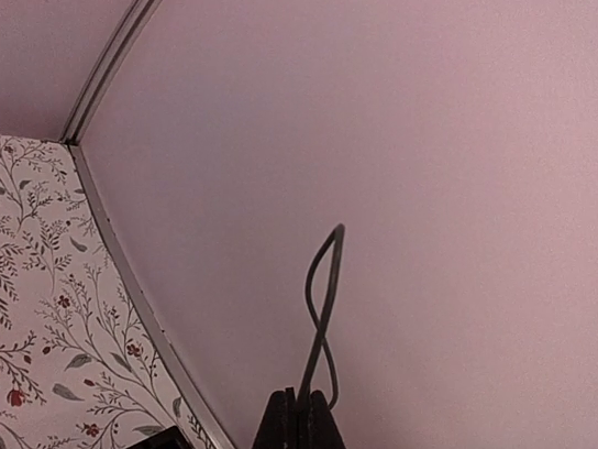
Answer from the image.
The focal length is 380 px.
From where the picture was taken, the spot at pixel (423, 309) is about twenty-eight centimetres away.
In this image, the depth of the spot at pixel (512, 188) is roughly twenty-five centimetres.
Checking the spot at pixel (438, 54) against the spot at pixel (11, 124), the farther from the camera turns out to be the spot at pixel (11, 124).
